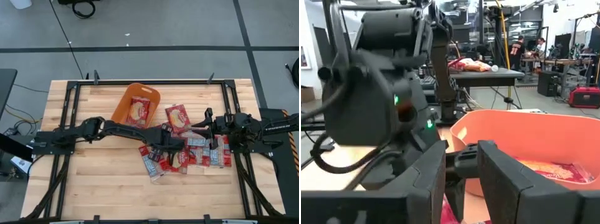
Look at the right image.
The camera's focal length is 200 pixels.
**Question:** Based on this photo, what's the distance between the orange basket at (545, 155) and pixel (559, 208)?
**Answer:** About 46.6 cm.

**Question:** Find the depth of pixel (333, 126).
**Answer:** I'd say 16.9 cm.

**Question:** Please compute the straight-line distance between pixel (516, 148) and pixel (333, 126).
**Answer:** My estimate is 41.3 cm.

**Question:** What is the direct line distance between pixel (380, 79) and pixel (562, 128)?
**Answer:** They're about 41.1 cm apart.

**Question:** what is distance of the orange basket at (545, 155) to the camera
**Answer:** Maybe 46.1 cm.

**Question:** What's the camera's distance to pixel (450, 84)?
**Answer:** It's about 64.6 cm away.

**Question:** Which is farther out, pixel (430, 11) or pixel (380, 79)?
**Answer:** Looks like pixel (430, 11).

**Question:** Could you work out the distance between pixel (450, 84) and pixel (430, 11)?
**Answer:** 29.6 cm

